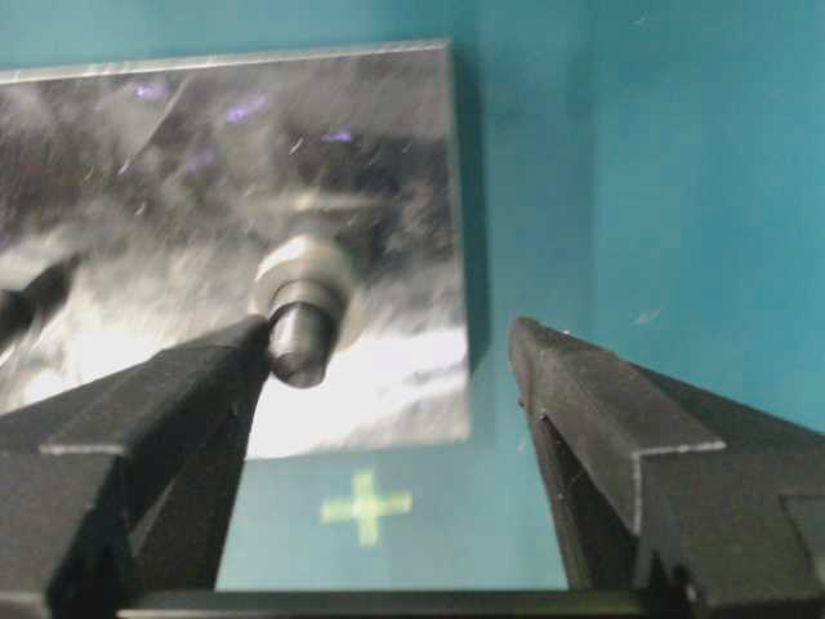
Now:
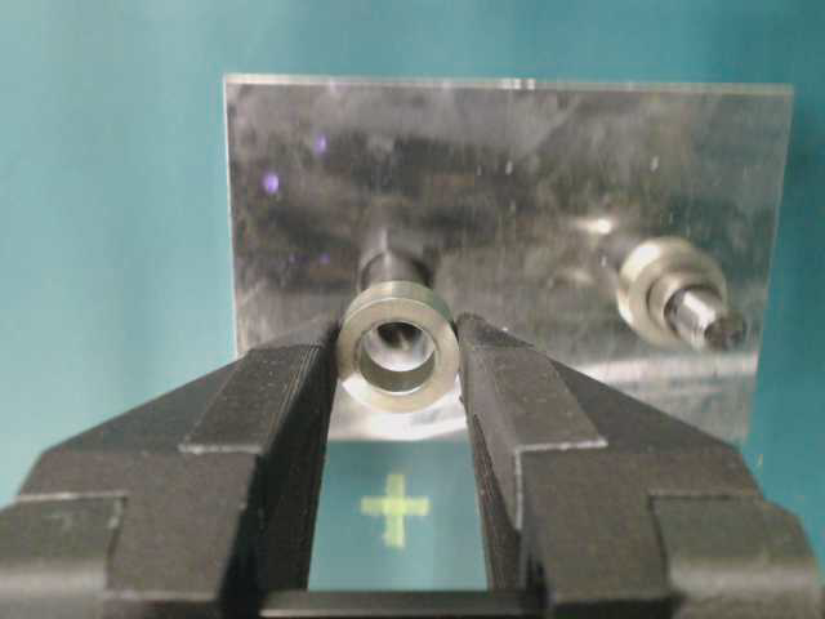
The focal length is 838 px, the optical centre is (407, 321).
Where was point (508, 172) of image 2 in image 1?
[122, 172]
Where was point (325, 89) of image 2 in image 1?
out of view
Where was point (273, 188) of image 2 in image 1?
out of view
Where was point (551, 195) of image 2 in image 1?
[181, 193]
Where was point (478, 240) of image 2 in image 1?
[111, 251]
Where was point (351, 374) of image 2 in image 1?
moved
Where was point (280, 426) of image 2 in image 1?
on the gripper
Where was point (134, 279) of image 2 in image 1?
out of view
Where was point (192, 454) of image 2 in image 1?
on the gripper
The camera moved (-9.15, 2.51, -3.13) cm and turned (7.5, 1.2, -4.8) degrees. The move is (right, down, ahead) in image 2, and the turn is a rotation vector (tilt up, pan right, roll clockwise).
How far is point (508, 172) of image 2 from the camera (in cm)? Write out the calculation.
In image 1: (122, 172)
Lens distortion: small
Corrected for the turn = (122, 172) rotated by (-7.5, -1.2, 4.8) degrees = (116, 259)
Shift in x = 116 − 508 = -392 px
Pixels from centre = 116 − 407 = -291 px
Depth = (focal length × move right − pixels from centre × move ahead) / shift = (838 × (-9.15) − (-291) × (-3.13)) / (-392) = (-7667.7 − 910.83) / (-392) = -8578.53 / (-392) = 21.9 cm
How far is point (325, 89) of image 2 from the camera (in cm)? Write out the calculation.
In image 1: out of view, so can't triangulate
Estimated depth ≈ 21.3 cm
